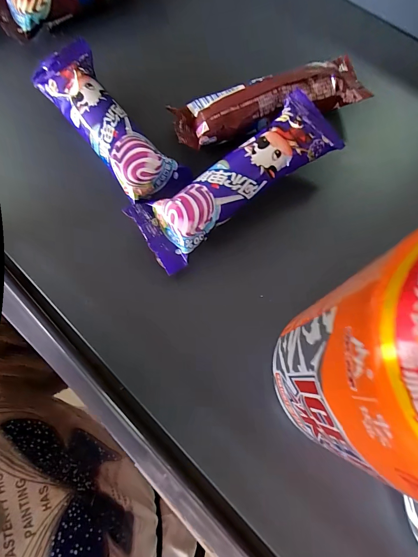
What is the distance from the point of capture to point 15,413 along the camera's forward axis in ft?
0.870

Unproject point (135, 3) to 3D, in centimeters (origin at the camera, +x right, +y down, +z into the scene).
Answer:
(-5.7, -21.2, 24.0)

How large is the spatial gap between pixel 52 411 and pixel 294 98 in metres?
0.324

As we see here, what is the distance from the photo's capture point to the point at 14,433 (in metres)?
0.251

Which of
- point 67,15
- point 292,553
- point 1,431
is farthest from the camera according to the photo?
point 1,431

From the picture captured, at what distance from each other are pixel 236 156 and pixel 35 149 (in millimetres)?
173

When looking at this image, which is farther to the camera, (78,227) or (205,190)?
(78,227)

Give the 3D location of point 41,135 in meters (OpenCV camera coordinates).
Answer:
(-0.126, -0.108, 0.235)

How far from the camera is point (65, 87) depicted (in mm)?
175

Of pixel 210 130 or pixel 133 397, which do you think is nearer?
pixel 133 397

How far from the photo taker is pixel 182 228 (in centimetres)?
15.4

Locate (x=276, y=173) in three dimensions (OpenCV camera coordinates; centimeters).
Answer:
(3.4, -5.4, 15.9)

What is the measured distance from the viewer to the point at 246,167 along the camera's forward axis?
15.4 cm

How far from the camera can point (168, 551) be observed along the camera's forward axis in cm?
41.7

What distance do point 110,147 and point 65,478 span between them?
25.8 cm

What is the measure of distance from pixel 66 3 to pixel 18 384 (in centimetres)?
28.3

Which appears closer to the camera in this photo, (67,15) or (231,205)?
(231,205)

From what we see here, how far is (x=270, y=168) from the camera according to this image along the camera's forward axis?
156 mm

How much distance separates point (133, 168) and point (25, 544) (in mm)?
250

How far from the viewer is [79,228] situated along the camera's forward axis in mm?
222

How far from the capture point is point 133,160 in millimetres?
163

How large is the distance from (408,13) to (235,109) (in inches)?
19.65

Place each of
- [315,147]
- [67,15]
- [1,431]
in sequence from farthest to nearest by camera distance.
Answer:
[1,431]
[67,15]
[315,147]
